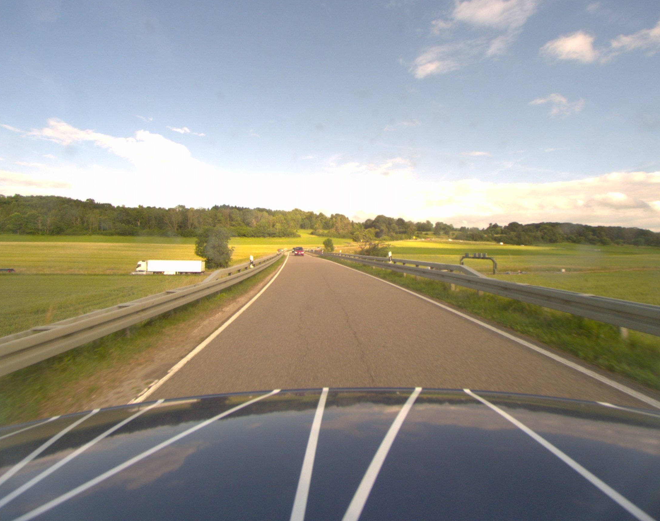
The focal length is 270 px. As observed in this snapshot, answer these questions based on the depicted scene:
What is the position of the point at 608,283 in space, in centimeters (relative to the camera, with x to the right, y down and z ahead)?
(4769, 381, 4790)

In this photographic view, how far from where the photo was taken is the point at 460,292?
277 inches

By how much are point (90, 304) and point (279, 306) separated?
33985 mm

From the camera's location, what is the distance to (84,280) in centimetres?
5044

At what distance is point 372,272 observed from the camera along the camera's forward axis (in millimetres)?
16948

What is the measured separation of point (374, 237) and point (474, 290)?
46.9 metres

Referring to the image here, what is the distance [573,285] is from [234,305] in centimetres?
5849

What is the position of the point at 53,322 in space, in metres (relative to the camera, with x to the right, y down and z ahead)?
(-22.80, 5.08, 22.44)

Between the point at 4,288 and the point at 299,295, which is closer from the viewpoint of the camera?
the point at 299,295

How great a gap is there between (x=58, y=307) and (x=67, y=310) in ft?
6.47

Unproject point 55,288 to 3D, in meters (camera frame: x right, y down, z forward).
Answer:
(-42.78, 4.22, 42.21)

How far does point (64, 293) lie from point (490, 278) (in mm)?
75961

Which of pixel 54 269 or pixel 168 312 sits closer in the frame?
pixel 168 312

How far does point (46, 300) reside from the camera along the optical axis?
3240 centimetres

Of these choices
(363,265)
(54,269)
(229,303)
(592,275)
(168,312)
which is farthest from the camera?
(54,269)

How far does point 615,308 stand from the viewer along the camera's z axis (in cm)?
2892

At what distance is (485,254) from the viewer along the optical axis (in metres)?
79.3

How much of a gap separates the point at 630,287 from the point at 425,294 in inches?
2184

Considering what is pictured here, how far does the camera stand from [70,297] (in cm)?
3533

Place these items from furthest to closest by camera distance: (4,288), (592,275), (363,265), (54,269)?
(54,269)
(592,275)
(4,288)
(363,265)

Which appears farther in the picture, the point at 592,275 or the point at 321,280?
the point at 592,275

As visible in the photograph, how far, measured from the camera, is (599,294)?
37456mm

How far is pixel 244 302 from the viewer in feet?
28.7
